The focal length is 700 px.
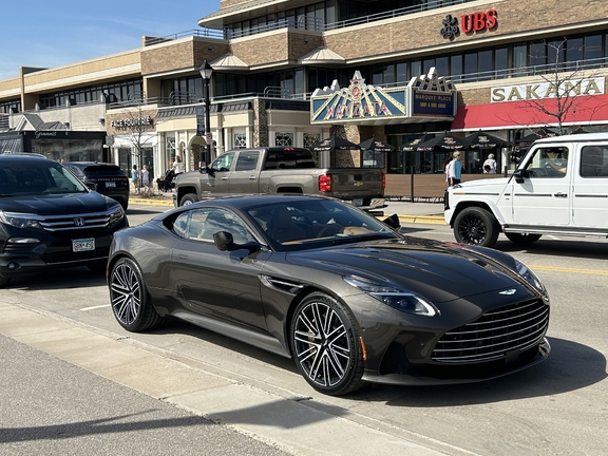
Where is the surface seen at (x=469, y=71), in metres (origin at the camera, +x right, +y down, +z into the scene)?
(8.74, -8.30, 36.69)

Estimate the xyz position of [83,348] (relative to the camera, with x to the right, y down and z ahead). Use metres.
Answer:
(-2.02, 1.11, 6.41)

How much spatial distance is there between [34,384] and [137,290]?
1885 millimetres

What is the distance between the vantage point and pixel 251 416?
4.55 m

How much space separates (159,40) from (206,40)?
21.0 ft

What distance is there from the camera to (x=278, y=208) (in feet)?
21.0

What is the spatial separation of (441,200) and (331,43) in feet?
61.7

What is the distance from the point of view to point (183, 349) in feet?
21.4

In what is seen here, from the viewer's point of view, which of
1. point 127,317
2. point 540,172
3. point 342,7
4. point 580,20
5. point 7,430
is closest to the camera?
point 7,430

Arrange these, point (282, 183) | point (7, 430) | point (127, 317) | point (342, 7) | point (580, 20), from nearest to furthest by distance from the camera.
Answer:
point (7, 430) < point (127, 317) < point (282, 183) < point (580, 20) < point (342, 7)

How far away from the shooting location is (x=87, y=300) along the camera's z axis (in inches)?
357

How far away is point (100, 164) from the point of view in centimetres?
2317

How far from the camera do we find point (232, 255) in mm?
5997

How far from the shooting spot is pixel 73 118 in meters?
57.5

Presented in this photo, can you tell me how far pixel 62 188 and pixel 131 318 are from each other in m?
4.54

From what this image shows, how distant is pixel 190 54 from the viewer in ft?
149

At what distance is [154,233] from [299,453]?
3.71 meters

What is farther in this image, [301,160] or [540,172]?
[301,160]

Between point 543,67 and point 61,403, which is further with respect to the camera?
point 543,67

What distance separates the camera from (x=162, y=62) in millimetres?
48343

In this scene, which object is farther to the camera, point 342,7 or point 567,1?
point 342,7

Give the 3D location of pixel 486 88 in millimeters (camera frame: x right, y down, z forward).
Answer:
(8682, -6669, 33035)

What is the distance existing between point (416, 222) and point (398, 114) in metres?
13.9
